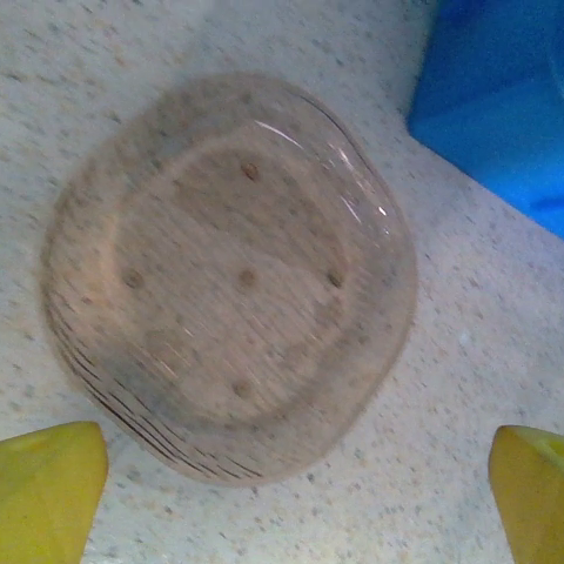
Measured left/right from the fingertips, the plastic bin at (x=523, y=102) sits 9 centimetres to the right.
The gripper's remaining advance to be level with the plastic bin is 12 centimetres.
